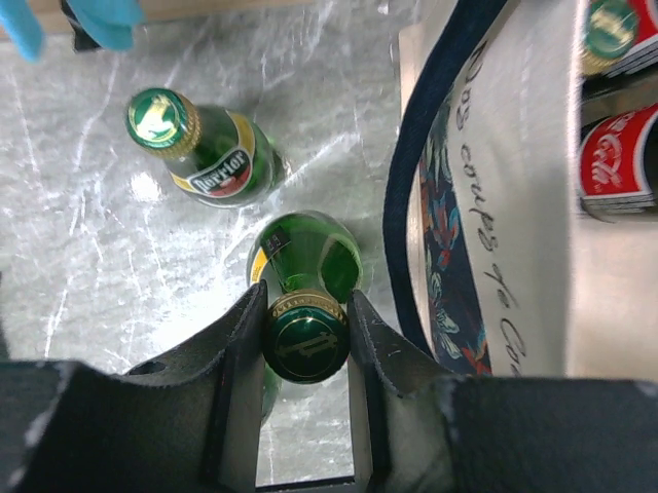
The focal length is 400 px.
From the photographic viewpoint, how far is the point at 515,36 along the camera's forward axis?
4.79 inches

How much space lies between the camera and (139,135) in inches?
6.32

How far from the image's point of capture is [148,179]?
1.129ft

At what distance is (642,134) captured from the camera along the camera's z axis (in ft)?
0.618

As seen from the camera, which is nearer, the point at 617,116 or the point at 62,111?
the point at 617,116

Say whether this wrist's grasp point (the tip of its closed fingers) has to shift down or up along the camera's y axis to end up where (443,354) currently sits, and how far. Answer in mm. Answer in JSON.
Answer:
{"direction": "down", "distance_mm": 53}

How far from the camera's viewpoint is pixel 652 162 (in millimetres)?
182

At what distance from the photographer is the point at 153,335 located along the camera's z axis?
356mm

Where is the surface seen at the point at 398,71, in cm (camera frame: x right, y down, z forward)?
(6.1, -15.3, 34.4)

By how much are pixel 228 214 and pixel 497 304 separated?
0.796 ft

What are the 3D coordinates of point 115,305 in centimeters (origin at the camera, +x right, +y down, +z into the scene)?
(-18.7, 5.0, 35.3)

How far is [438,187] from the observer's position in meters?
0.227

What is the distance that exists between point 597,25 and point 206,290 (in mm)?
317

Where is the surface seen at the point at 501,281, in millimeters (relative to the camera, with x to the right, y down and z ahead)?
(71, 13, 164)

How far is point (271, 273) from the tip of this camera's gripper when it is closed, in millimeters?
37

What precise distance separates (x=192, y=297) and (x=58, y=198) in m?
0.142

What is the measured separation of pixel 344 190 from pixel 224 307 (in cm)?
14.8

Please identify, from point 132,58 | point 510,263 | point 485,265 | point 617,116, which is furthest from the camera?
point 132,58

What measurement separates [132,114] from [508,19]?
0.140m

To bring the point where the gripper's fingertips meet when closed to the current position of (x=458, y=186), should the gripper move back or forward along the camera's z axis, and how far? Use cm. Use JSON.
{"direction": "forward", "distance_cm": 4.2}

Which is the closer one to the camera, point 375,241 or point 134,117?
point 134,117

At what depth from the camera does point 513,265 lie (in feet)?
0.489

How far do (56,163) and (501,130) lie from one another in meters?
0.356

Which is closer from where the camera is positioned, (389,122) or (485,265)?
(485,265)

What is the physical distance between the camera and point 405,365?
0.260 ft

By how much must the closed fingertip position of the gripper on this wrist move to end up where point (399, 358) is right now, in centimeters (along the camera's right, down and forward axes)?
(2.1, 0.5, -6.7)

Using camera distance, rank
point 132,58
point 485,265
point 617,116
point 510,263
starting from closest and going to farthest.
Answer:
1. point 510,263
2. point 485,265
3. point 617,116
4. point 132,58
